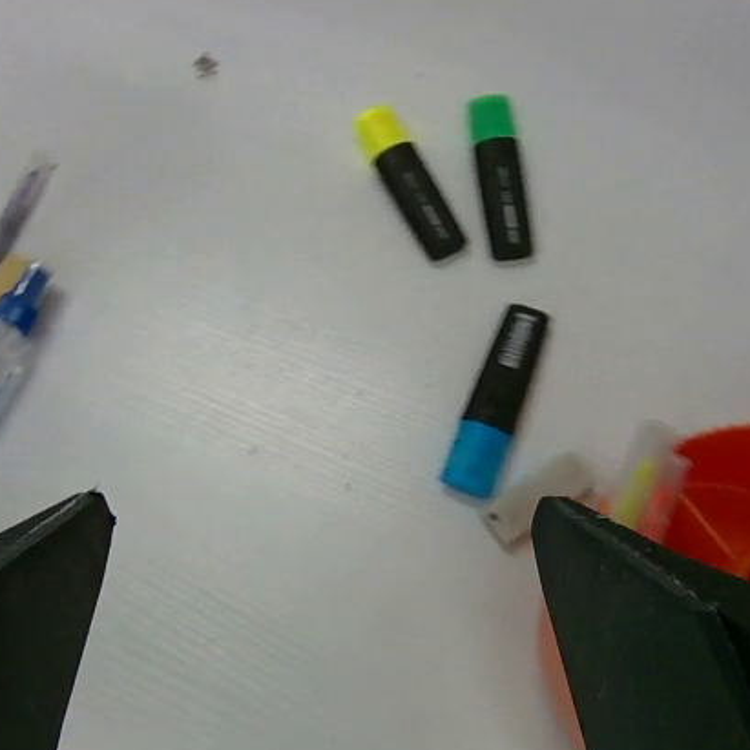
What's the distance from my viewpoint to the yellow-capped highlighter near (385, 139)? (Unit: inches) The depth of the yellow-capped highlighter near (385, 139) is 16.4 in.
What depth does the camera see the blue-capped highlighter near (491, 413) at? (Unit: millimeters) The blue-capped highlighter near (491, 413) is at a depth of 352 mm.
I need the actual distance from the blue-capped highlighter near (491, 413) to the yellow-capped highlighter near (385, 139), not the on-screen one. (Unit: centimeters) Straight-line distance, the blue-capped highlighter near (491, 413) to the yellow-capped highlighter near (385, 139): 17.7 cm.
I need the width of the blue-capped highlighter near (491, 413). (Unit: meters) The breadth of the blue-capped highlighter near (491, 413) is about 0.025 m.
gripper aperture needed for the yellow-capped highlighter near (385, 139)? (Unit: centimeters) The span of the yellow-capped highlighter near (385, 139) from edge to edge is 2.4 cm.
